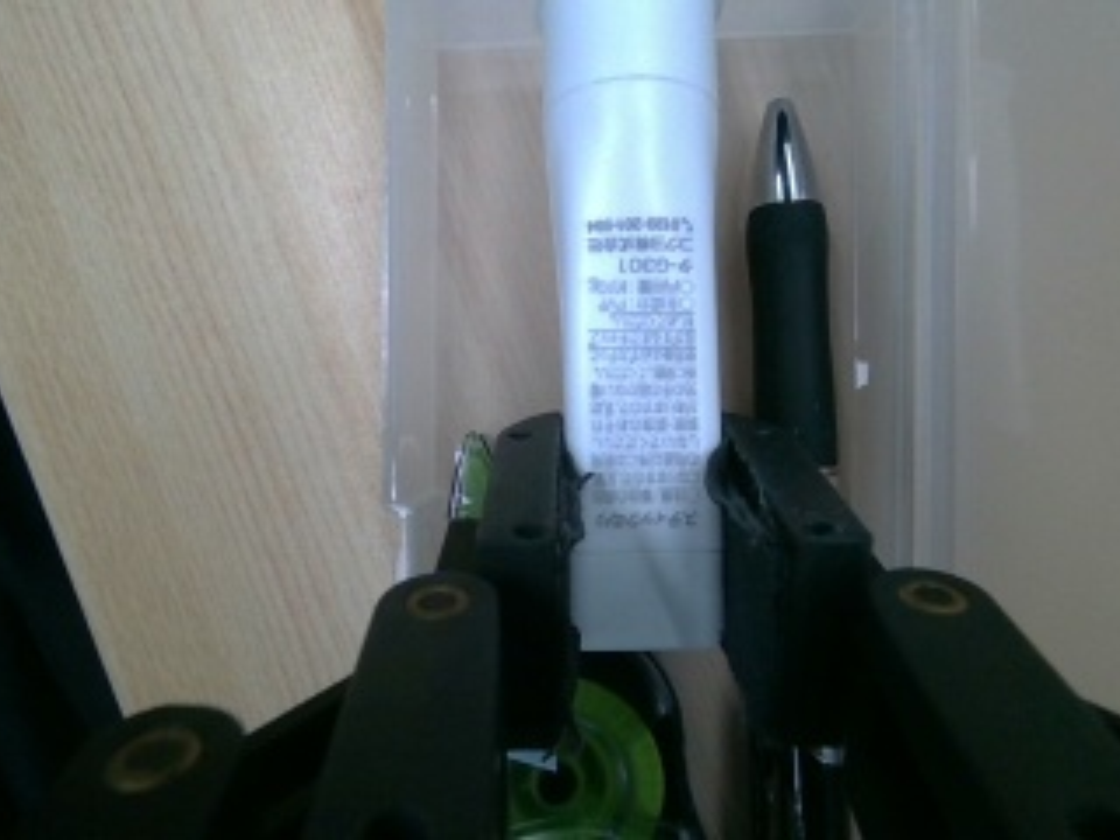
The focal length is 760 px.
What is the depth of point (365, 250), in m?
0.13
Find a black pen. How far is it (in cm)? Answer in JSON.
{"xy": [789, 218], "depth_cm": 11.0}
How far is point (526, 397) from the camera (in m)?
0.12
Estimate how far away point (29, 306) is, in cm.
13.2
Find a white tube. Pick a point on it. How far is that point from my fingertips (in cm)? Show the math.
Where the fingertips would meet: pixel (633, 464), depth ≈ 11.2 cm
White tube: pixel (631, 78), depth ≈ 8.6 cm
Forward = object depth - fingertip depth = 8.6 - 11.2 = -2.6 cm
Right of the fingertips ≈ -0.2 cm
Down from the fingertips ≈ -4.5 cm
Straight-line distance = √(forward² + right² + down²) = √((-2.6)² + (-0.2)² + (-4.5)²) = 5.2 cm
